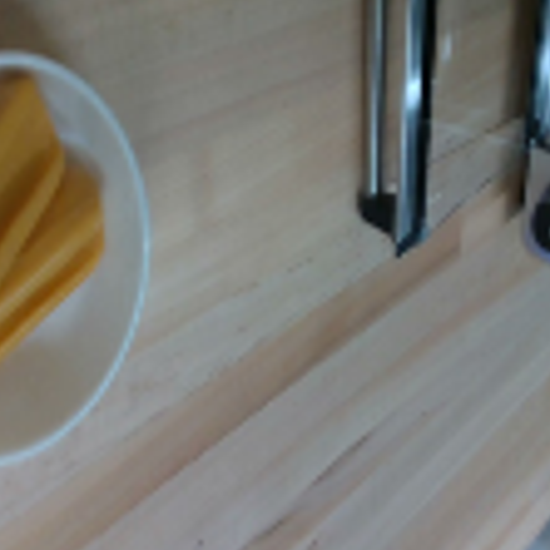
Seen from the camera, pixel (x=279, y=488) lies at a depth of 44 cm.
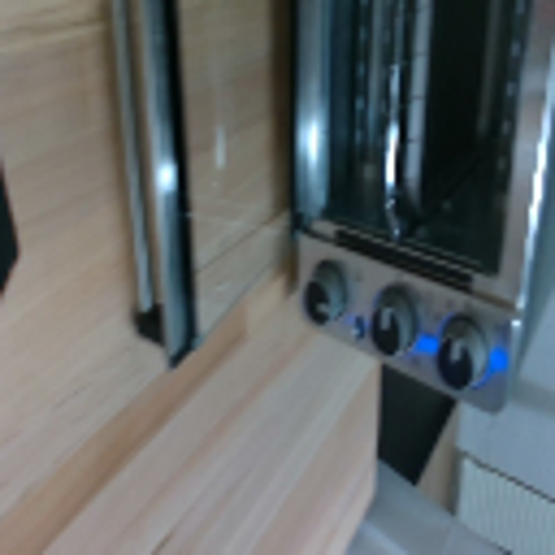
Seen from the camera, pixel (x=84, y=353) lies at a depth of 34 cm.
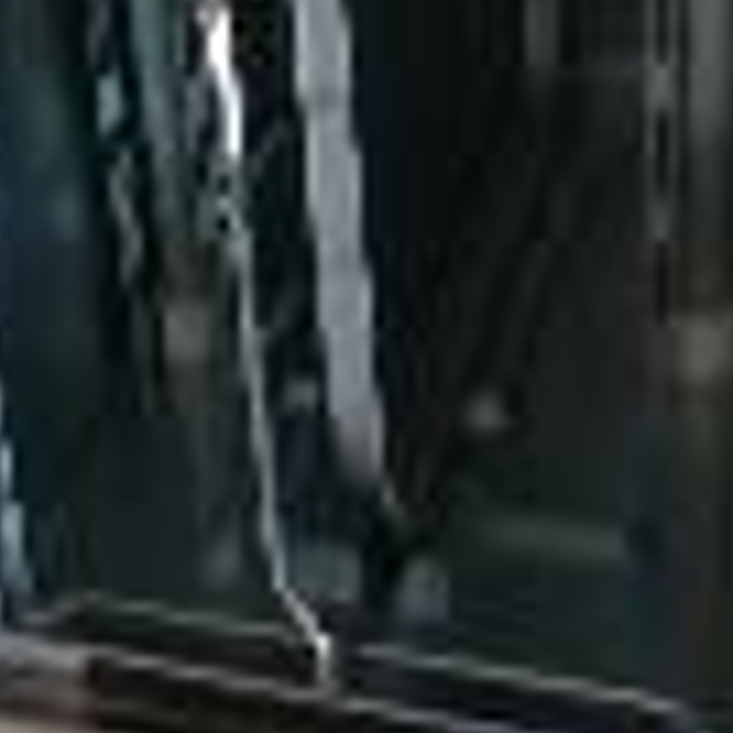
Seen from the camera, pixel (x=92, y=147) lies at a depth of 34 cm.
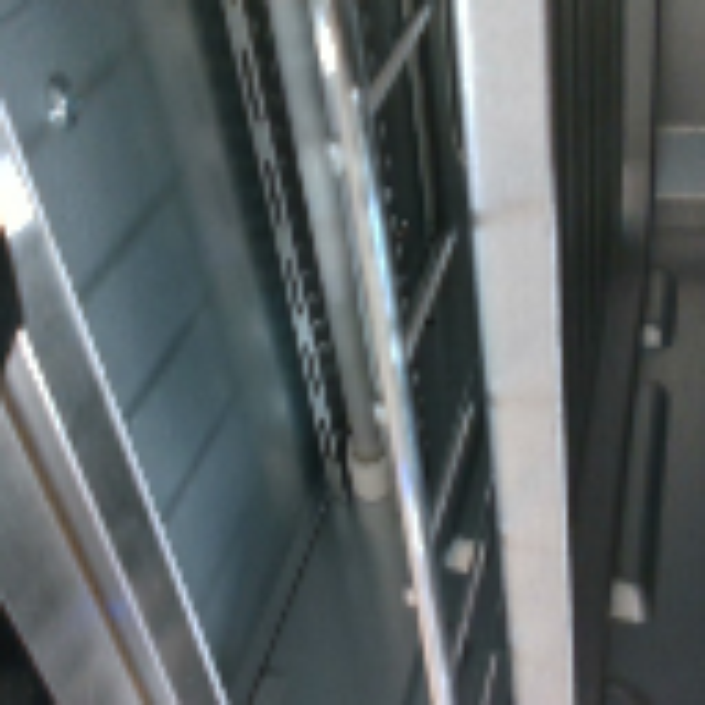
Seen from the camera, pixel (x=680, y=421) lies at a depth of 23 cm.
